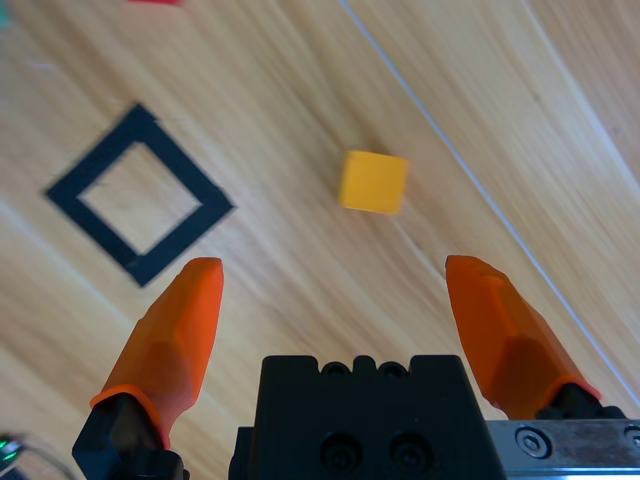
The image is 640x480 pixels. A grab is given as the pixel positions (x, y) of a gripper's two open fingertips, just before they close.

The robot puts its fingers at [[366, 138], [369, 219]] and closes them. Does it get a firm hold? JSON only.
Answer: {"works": true}

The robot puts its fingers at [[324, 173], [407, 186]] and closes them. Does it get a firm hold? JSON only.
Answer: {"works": true}

